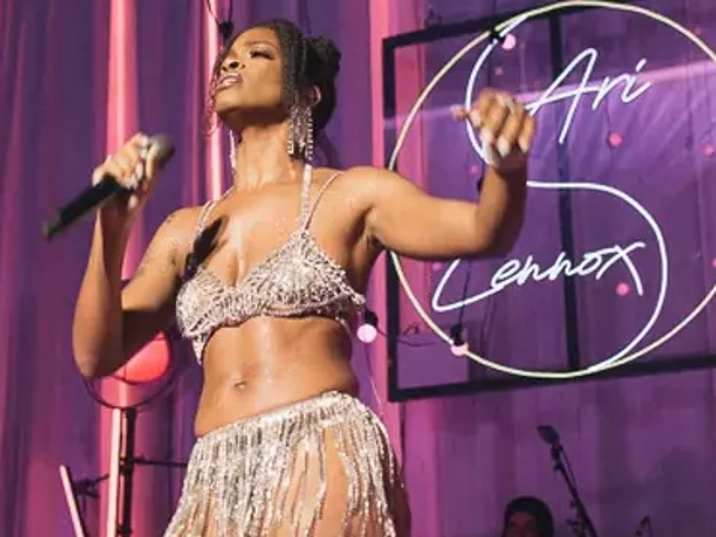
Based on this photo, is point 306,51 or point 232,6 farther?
point 232,6

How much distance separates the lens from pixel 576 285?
623 centimetres

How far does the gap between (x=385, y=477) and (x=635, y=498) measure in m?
3.67

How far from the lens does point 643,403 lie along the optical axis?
6054mm

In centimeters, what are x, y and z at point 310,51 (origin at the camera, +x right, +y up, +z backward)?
(-8, 35, -282)

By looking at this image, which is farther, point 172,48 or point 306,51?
point 172,48

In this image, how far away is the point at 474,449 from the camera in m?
6.27

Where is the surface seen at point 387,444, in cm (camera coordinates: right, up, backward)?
(4, -25, -249)

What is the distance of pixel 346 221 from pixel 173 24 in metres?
4.71

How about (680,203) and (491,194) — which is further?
(680,203)

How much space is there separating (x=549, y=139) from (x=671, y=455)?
1222 millimetres

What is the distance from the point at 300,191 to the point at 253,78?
0.64 feet

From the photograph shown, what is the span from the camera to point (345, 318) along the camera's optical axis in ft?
8.48

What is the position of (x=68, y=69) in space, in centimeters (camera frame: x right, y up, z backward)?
(-122, 83, -736)

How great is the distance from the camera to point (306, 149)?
276 centimetres

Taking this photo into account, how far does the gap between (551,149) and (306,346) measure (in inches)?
157

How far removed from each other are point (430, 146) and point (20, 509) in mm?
2125

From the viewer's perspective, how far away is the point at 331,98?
9.43ft

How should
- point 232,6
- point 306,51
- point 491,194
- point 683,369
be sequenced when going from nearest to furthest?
point 491,194, point 306,51, point 683,369, point 232,6

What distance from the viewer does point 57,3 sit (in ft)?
24.5

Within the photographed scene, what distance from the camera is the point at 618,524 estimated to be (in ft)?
19.6

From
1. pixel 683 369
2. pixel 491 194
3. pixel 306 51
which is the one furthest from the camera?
pixel 683 369

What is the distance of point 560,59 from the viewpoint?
6448 mm
